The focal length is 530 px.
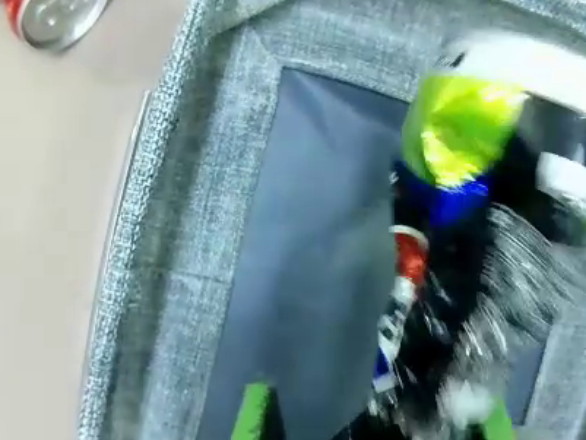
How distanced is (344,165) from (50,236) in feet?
0.467

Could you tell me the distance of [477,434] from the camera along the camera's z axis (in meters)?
0.112

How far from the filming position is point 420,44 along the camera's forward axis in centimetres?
22.2

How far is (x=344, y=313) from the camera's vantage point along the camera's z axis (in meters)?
0.232

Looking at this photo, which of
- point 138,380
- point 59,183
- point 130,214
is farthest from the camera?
point 59,183

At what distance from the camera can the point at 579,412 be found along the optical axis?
22.7 cm

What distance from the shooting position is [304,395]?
23.0 centimetres

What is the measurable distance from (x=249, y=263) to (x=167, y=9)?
5.21 inches

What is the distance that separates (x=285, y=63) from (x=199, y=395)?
0.501 feet

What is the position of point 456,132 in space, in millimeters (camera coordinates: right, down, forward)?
(46, -25, 142)

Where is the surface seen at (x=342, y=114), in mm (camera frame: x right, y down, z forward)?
(22, -47, 234)

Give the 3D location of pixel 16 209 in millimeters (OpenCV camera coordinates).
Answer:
(-135, -7, 237)

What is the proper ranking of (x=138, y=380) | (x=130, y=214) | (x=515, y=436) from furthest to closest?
(x=138, y=380) → (x=130, y=214) → (x=515, y=436)

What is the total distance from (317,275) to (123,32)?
15.2cm

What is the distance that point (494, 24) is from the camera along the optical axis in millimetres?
198

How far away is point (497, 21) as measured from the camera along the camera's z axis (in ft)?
0.641

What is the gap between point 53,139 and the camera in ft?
0.785

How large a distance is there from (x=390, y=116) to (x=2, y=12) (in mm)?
210

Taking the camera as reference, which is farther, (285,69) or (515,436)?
(285,69)

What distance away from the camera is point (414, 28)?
21.8 cm

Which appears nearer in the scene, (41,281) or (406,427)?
(406,427)

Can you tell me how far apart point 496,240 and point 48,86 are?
8.57 inches
